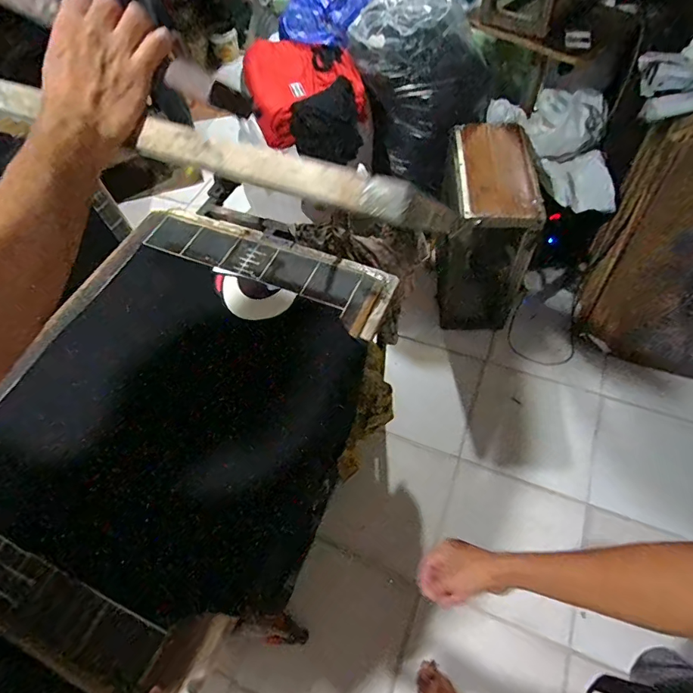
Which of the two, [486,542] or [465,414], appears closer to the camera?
[486,542]

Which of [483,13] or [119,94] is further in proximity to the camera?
[483,13]

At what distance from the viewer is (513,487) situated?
1.45 meters

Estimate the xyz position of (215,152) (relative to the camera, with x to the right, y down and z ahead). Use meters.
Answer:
(-0.119, -0.177, 0.406)

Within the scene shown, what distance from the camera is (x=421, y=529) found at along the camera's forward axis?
4.618 ft

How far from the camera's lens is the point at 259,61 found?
169.9 centimetres

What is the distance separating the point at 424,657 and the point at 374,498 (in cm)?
43.2

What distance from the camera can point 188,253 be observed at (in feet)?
3.29

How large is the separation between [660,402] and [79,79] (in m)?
1.84

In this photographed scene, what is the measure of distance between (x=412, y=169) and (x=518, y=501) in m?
1.27

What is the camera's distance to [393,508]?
4.667 ft

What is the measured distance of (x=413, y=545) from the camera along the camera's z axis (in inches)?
53.96

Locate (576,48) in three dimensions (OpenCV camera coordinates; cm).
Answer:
(75.6, -98.0, 146.0)

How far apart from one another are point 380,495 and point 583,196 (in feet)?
4.11

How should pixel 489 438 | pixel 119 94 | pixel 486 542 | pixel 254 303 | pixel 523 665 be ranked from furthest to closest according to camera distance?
pixel 489 438, pixel 486 542, pixel 523 665, pixel 254 303, pixel 119 94

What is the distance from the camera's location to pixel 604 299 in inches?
66.91

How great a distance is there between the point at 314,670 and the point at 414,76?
180.0 centimetres

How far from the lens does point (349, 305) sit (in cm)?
90.7

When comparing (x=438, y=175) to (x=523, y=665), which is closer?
(x=523, y=665)

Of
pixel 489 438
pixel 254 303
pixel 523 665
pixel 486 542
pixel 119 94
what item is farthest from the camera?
pixel 489 438

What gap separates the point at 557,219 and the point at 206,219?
125.2cm

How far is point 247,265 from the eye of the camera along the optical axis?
38.29 inches

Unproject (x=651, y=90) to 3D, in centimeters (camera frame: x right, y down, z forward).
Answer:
(85.2, -71.4, 124.1)
